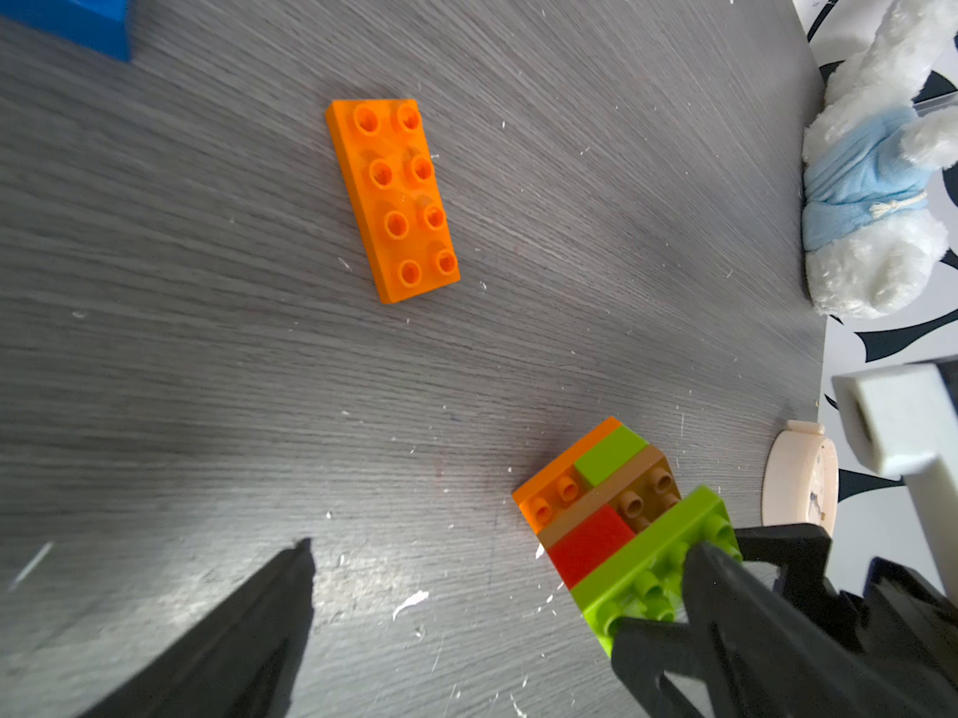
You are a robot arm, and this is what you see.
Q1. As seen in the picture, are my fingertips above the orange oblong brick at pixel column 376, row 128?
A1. no

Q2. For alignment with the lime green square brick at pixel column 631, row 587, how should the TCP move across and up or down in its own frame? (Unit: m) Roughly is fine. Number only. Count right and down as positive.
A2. 0.05, 0.04

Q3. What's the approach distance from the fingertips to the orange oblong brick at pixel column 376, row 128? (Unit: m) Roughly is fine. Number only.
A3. 0.09

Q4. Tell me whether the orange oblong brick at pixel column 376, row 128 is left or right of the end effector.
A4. left

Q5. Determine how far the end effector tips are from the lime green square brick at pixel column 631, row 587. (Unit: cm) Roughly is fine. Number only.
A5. 7

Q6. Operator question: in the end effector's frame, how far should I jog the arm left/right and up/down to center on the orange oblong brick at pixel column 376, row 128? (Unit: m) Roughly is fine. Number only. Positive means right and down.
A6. -0.04, -0.09

